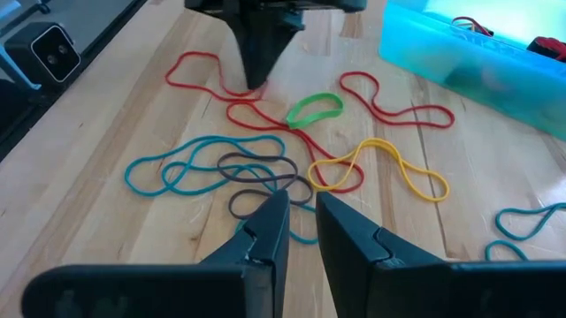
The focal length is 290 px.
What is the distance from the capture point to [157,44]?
0.355 meters

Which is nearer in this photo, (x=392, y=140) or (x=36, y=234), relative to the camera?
(x=36, y=234)

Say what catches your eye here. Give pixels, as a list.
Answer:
- rubber bands (264, 140)

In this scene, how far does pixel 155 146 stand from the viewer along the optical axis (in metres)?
0.256

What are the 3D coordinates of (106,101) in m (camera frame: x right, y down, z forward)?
(-0.177, -0.057, 0.289)

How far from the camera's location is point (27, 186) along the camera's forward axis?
8.91 inches

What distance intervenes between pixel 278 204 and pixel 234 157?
164 mm

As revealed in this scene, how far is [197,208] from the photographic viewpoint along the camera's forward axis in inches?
8.62

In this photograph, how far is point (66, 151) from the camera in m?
0.249

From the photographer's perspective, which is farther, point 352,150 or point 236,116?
point 236,116

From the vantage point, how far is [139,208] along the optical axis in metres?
0.218

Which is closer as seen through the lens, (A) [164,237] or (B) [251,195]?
(A) [164,237]

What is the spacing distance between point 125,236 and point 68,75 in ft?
0.656

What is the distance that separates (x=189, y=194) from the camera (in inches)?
8.91

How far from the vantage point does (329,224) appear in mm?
89

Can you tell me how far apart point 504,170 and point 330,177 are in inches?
6.13

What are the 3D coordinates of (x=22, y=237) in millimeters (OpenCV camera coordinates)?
(-183, 56, 201)

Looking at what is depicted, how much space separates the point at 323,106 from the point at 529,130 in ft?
0.672
